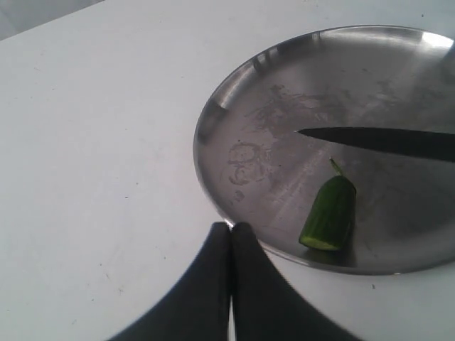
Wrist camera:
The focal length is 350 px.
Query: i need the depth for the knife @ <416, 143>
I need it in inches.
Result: 10.0 in
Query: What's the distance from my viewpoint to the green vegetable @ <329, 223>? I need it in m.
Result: 0.212 m
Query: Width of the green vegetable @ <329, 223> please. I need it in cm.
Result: 2.5 cm
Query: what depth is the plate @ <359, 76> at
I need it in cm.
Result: 31.6 cm
